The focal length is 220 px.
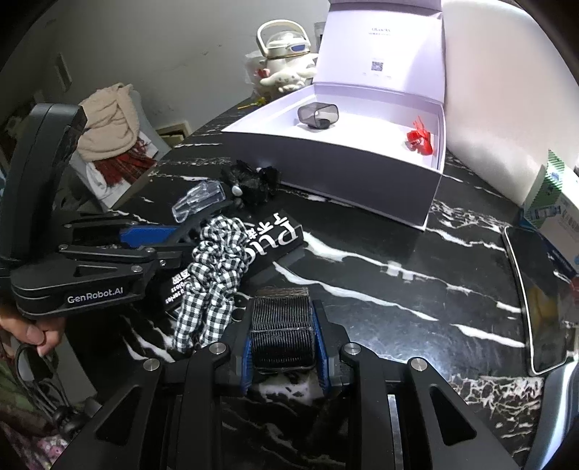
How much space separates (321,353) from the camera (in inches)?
3.03

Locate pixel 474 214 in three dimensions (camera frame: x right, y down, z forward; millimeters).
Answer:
(192, -33, 163)

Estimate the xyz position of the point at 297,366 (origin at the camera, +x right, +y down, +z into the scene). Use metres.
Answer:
(0.006, 0.054, 0.091)

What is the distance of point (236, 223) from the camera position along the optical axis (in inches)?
5.80

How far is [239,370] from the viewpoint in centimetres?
7.0

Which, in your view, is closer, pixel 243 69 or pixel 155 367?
pixel 155 367

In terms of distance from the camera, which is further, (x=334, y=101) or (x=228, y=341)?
(x=334, y=101)

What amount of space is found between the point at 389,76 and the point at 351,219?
269 mm

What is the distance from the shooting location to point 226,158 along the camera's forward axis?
29.2 centimetres

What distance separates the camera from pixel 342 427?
9.2cm

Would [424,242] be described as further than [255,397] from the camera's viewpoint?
Yes

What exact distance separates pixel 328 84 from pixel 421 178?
281 mm

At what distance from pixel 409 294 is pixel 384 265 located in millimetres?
29

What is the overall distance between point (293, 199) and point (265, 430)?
192 millimetres

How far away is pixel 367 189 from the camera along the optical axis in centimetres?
17.2

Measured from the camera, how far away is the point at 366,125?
0.289 m

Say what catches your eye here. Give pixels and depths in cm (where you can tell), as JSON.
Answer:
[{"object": "black ribbed hair roller", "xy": [281, 315], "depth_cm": 9.8}, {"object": "phone", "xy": [546, 300]}]

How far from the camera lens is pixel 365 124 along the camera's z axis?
29.3 cm
